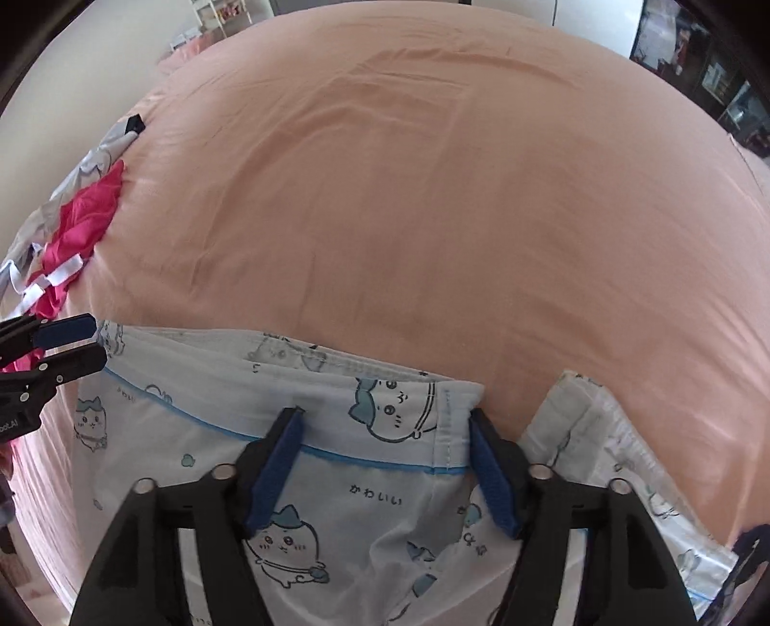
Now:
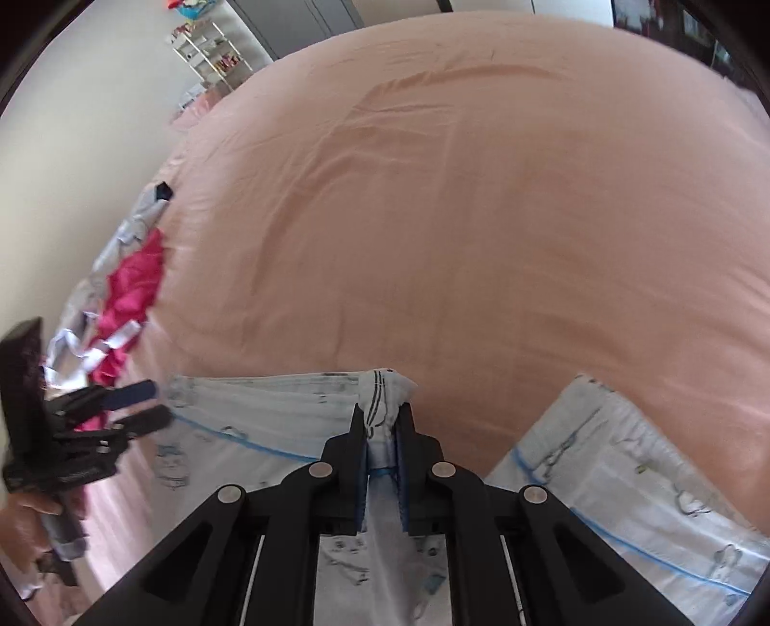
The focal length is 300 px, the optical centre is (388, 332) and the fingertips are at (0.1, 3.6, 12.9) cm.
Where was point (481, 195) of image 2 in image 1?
[482, 171]
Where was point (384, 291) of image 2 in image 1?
[366, 247]
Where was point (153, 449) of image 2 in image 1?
[74, 402]
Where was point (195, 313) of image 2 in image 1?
[145, 250]
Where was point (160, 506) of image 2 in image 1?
[81, 469]
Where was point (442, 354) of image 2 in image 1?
[425, 323]
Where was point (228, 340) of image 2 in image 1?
[177, 281]
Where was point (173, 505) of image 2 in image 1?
[93, 469]
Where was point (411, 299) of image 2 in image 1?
[396, 261]
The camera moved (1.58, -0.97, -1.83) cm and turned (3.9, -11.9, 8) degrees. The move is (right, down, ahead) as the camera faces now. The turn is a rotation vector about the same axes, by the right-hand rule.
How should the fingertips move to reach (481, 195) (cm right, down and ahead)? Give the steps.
Same point in image 1: (482, 171)
Lens distortion: noticeable, but triangulation still works here
Corrected for the turn = (482, 171) rotated by (-3.9, 11.9, -8) degrees = (527, 168)
Disparity in x = 527 - 481 = 46 px
Pixels from centre = 527 - 388 = 139 px
Depth = (focal length * move right - pixels from centre * move ahead) / disparity = (300 * 1.58 - 139 * (-1.83)) / 46 = (474 - (-254.37)) / 46 = 728.37 / 46 = 15.8 cm
Right of the camera: about 5.5 cm
Down from the camera: about -8.1 cm
Offset = (right, down, depth) - fingertips = (5.5, -8.1, 15.8) - (0.1, 3.6, 12.9) = (5.4, -11.7, 2.9) cm
Between the fingers? no
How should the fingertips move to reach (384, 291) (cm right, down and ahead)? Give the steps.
Same point in image 1: (366, 247)
Lens distortion: small
Corrected for the turn = (366, 247) rotated by (-3.9, 11.9, -8) degrees = (418, 268)
Disparity in x = 418 - 384 = 34 px
Pixels from centre = 418 - 388 = 30 px
Depth = (focal length * move right - pixels from centre * move ahead) / disparity = (300 * 1.58 - 30 * (-1.83)) / 34 = (474 - (-54.9)) / 34 = 528.9 / 34 = 15.6 cm
Right of the camera = (x - centre x) * depth / focal length = (384 - 388) * 15.6 / 300 = -0.2 cm
Down from the camera = (y - centre y) * depth / focal length = (291 - 332) * 15.6 / 300 = -2.1 cm
Offset = (right, down, depth) - fingertips = (-0.2, -2.1, 15.6) - (0.1, 3.6, 12.9) = (-0.3, -5.7, 2.7) cm
Between the fingers? no
